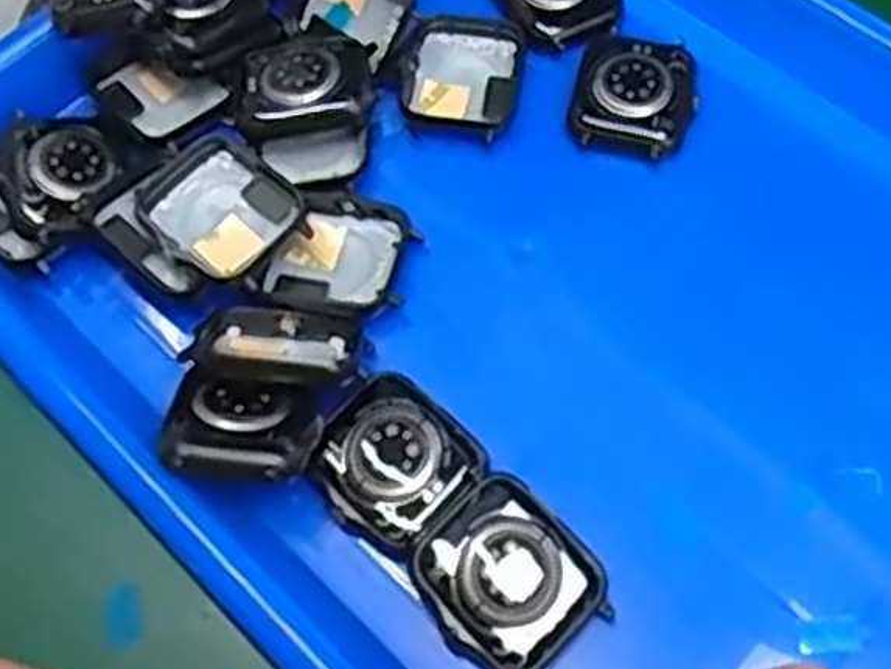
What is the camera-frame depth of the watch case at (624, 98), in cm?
36.2
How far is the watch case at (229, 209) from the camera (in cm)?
33.4
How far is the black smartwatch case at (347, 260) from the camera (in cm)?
33.2
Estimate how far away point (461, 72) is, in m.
0.365
